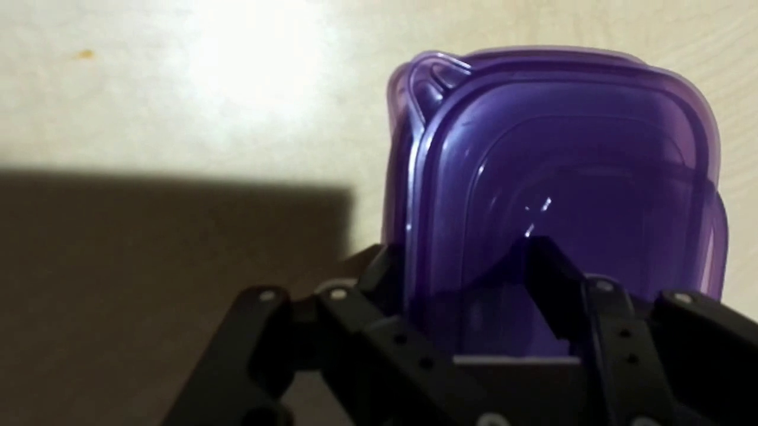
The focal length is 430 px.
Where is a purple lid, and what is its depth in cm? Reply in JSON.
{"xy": [556, 139], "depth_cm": 15.6}
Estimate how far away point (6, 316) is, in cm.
12.3
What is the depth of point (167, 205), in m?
0.136
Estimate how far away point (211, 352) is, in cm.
9.5
